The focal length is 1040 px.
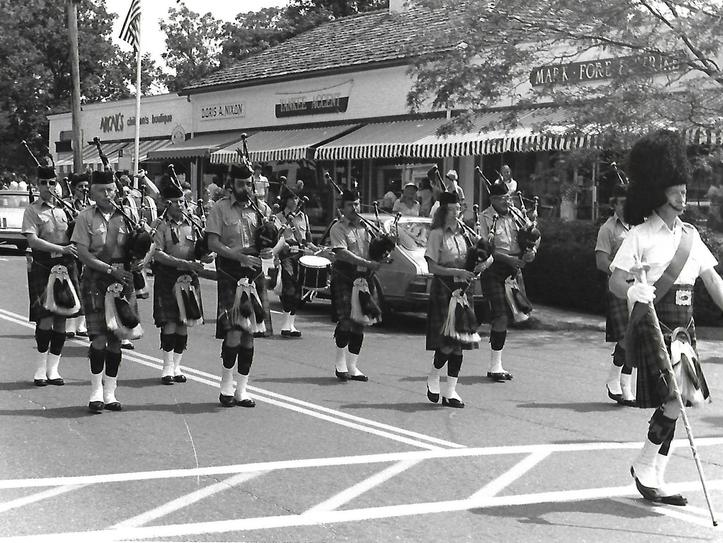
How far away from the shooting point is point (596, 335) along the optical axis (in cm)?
1484

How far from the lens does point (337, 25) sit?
3371cm

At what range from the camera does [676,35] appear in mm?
14842

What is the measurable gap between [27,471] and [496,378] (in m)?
5.32

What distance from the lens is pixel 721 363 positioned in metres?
12.4

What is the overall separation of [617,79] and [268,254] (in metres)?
8.63

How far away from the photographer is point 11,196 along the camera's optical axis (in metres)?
27.3

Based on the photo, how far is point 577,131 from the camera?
1573 centimetres

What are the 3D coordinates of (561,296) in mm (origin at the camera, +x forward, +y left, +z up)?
(17181, -3269, -410)

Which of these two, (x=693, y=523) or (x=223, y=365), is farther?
(x=223, y=365)

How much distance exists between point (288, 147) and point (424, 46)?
11513mm

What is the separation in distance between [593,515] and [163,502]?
7.69ft

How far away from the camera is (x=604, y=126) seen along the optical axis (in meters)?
15.5

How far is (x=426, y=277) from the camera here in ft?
46.7

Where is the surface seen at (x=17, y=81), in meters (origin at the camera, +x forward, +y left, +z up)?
(54.00, 17.94, 9.90)

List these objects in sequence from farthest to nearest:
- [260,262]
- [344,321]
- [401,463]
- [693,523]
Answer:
[344,321]
[260,262]
[401,463]
[693,523]

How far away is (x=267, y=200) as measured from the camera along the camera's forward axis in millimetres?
23329

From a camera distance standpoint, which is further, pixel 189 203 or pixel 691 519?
pixel 189 203

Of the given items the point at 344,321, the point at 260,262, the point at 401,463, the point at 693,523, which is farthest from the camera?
the point at 344,321

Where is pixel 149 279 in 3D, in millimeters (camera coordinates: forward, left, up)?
(21257, 4343, -165)

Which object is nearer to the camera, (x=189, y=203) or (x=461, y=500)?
(x=461, y=500)

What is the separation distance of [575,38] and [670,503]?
10.9m

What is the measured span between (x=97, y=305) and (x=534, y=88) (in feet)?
39.9
